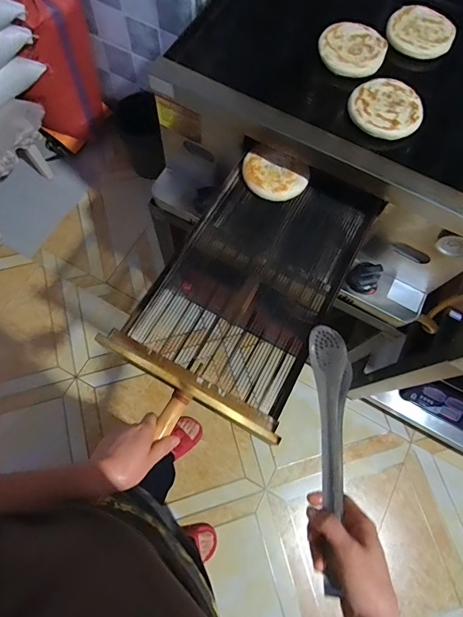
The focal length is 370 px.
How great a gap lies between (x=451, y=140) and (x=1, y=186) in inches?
63.94

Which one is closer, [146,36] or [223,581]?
[223,581]

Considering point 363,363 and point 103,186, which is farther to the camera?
point 103,186

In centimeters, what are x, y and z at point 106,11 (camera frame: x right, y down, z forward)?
(-47.1, -112.3, 140.8)

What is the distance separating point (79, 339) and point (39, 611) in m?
1.25

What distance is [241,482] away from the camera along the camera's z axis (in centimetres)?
125.5

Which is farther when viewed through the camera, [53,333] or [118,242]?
[118,242]

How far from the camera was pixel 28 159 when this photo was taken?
1.51m

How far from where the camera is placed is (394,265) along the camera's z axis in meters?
0.79

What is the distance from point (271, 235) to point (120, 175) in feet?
4.14

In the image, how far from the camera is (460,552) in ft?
3.95

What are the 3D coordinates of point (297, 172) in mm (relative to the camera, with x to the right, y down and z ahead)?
(124, -257, 702)

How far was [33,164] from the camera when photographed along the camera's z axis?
1.55 meters

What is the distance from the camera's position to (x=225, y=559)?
4.022 ft

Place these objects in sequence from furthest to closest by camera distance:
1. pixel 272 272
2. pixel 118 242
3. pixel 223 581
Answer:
pixel 118 242, pixel 223 581, pixel 272 272

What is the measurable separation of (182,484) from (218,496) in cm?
12.5

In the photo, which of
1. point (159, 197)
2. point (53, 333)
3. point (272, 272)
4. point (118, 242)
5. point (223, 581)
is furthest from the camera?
point (118, 242)

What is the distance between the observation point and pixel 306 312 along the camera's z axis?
2.045 feet

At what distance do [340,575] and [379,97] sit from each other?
71.2cm

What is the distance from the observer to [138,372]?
4.383ft

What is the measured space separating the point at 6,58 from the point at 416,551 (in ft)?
6.83

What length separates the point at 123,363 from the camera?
4.416 ft

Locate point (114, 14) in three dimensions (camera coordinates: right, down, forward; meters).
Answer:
(-0.442, -1.110, 1.407)
